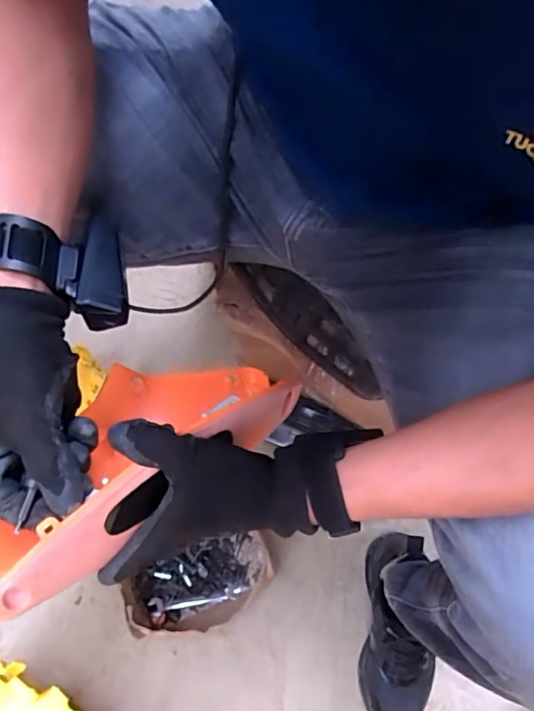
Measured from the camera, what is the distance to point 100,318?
36.4 centimetres

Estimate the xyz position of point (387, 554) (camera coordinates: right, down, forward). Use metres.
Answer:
(0.170, 0.280, 0.701)

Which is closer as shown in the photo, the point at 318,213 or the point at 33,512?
the point at 33,512

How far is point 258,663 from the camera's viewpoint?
0.700 meters

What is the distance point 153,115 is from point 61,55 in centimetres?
8.3

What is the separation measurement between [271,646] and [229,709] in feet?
0.346

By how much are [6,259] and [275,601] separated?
60.6 centimetres

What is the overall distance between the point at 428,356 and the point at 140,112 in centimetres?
29.0

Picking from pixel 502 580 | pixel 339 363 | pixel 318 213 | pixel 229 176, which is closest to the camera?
pixel 502 580

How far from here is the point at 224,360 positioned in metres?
0.876

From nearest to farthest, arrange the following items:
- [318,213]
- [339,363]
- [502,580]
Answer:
[502,580], [318,213], [339,363]

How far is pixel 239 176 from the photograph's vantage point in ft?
1.519

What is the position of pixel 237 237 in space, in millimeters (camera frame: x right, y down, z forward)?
(-27, -101, 510)

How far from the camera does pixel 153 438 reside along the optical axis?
1.126 feet

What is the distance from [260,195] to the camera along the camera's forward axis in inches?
18.10

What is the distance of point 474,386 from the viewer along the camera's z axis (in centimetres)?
38.0

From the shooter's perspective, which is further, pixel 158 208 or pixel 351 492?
pixel 158 208

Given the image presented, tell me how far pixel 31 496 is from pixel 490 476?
282mm

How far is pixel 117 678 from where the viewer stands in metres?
0.688

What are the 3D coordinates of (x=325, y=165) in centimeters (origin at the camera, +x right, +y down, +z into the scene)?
(4.2, -13.2, 42.0)

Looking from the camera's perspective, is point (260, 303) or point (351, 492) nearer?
point (351, 492)

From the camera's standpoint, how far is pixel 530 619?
28.4 centimetres

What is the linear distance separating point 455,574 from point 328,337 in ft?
1.221
